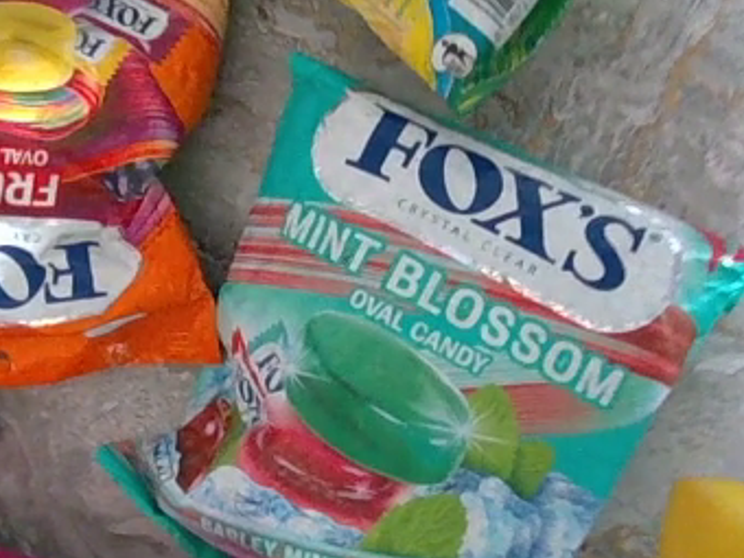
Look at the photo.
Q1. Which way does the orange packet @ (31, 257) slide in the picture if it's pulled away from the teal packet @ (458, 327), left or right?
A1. Left.

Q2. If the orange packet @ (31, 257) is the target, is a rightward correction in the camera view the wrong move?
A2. Yes.

